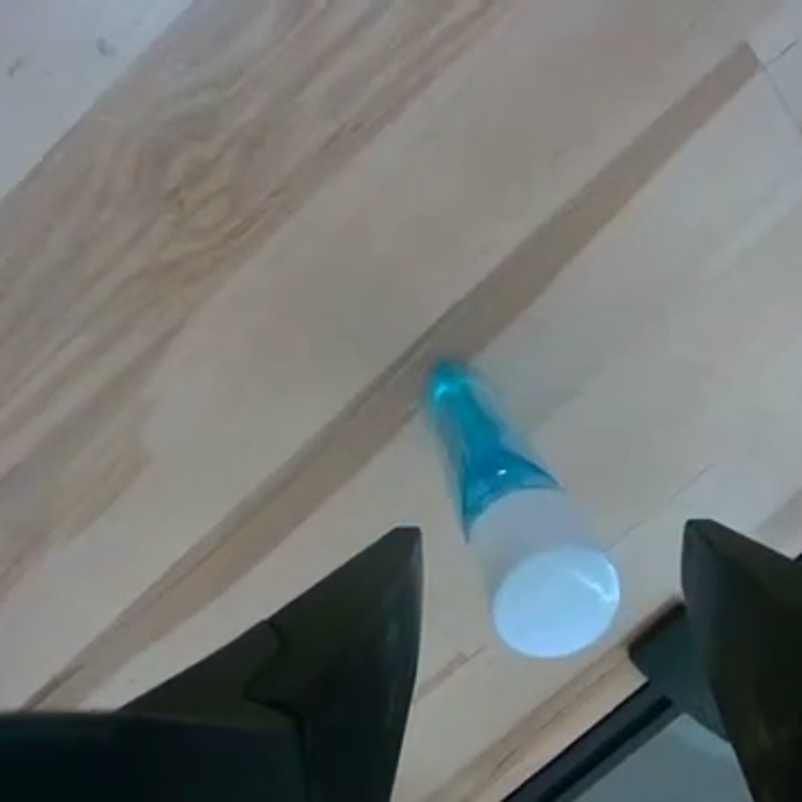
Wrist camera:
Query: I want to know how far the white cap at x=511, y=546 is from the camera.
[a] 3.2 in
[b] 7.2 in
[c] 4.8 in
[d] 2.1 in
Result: [c] 4.8 in
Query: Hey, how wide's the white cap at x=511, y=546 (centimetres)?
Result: 2.0 cm.
